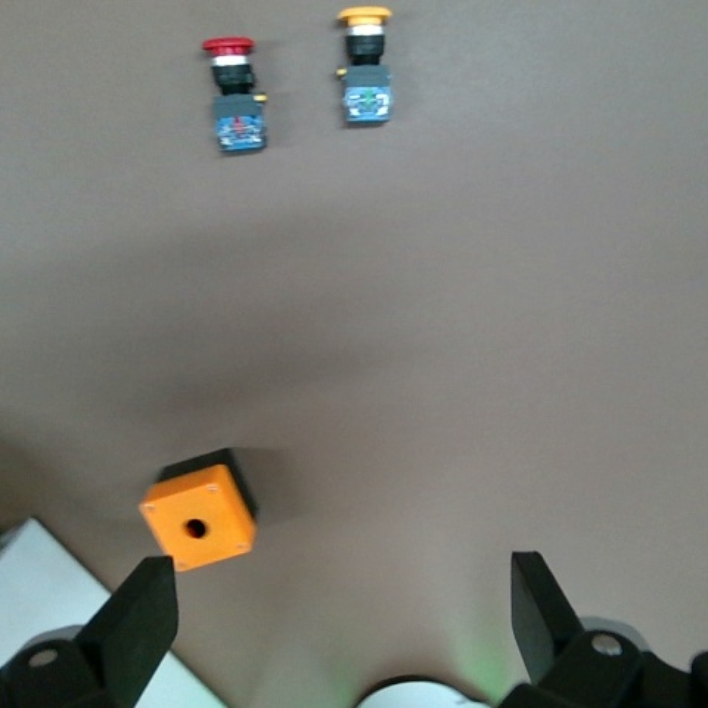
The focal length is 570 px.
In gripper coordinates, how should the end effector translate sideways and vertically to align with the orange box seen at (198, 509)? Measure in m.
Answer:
left: 0.145 / down: 0.111
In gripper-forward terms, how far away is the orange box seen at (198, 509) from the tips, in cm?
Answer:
32.2
